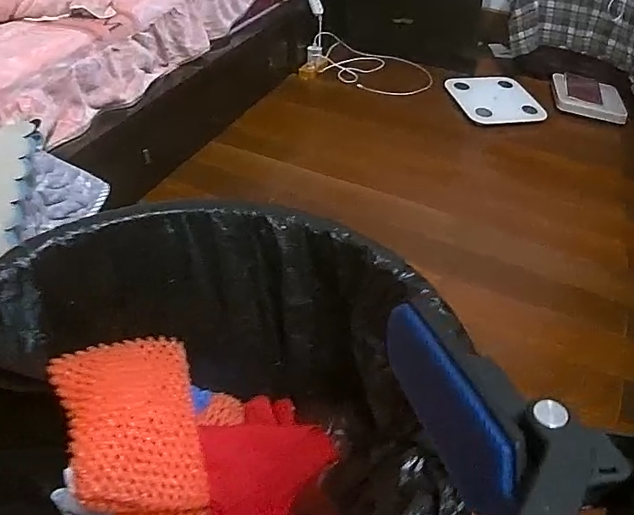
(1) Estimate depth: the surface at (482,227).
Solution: 1.178 m
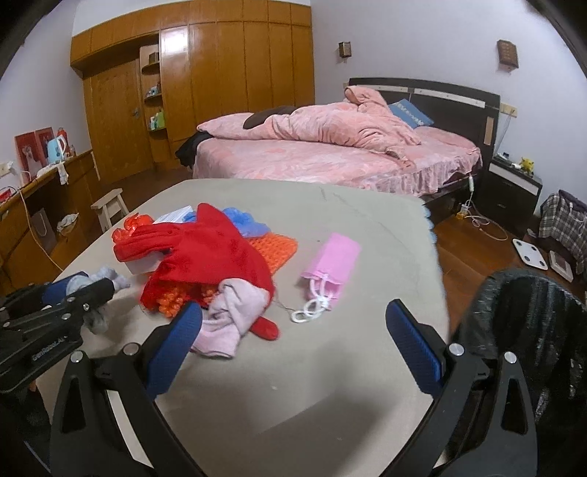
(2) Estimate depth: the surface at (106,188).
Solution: 2.427 m
